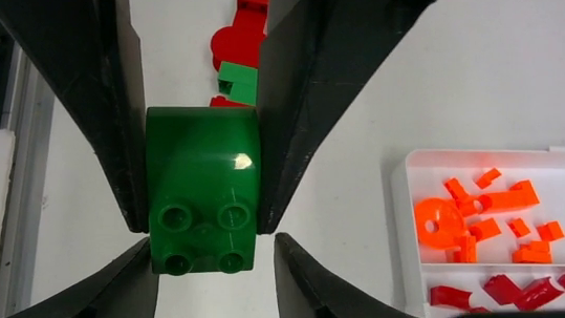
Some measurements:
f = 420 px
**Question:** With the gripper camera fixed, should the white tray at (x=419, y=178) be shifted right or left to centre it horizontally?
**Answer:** left

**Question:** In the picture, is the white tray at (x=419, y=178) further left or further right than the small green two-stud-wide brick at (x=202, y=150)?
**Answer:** right

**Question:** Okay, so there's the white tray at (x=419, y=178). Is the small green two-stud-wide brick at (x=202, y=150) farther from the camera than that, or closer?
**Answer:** closer

